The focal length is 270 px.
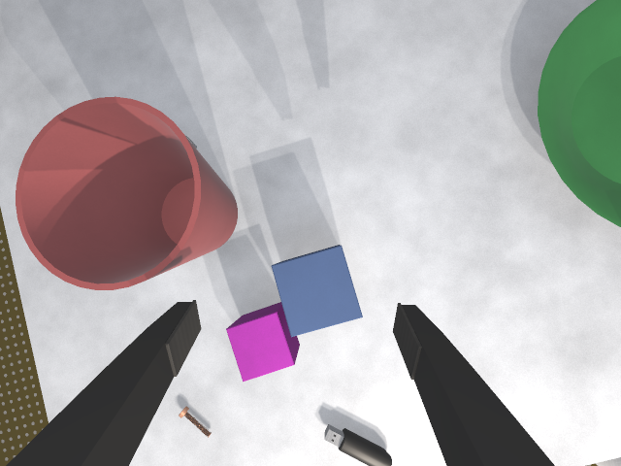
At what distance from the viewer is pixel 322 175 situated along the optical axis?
0.685ft

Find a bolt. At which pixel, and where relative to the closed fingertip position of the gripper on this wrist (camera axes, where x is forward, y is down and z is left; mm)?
(194, 421), offset (83, 106, 82)

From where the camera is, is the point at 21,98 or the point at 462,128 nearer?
the point at 462,128

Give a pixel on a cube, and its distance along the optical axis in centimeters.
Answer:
[263,342], 17.1 centimeters

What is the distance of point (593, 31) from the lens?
185mm

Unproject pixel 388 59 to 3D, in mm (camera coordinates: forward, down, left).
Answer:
(209, -136, -61)

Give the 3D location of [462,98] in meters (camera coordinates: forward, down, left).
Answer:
(0.205, -0.103, -0.116)

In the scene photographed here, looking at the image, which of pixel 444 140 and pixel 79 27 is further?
pixel 79 27

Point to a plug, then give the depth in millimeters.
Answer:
[357,447], 187 millimeters

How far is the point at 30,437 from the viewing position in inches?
33.00

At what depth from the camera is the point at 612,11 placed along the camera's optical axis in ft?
0.60

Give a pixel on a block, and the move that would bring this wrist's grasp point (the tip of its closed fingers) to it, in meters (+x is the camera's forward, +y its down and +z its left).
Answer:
[316,290], offset (0.041, -0.002, -0.010)

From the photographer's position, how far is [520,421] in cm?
19.2

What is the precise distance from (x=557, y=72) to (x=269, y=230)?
23.1 cm

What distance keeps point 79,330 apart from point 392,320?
0.25 metres

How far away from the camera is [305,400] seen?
202mm

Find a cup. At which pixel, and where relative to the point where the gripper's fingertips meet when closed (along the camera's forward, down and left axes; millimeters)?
[118, 196], offset (55, -61, 119)

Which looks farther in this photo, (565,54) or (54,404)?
(54,404)

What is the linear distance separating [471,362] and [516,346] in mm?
35

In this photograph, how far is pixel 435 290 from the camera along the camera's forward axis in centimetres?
20.0

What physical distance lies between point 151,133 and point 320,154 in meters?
0.11

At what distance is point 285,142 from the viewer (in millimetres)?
212
